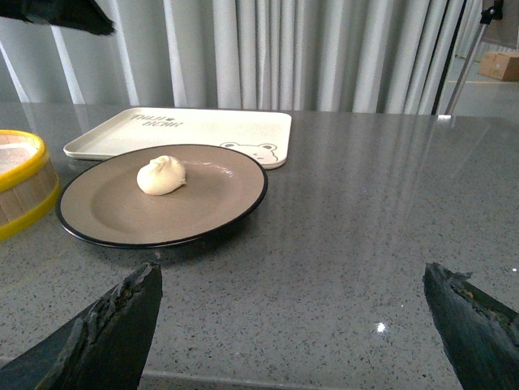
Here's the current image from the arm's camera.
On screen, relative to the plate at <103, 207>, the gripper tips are lower.
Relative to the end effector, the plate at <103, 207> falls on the left.
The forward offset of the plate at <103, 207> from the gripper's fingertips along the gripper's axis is 224 millimetres.
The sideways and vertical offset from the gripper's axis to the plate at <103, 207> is 180 millimetres to the left and 115 millimetres down.
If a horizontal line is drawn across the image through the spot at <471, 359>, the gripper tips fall above it.
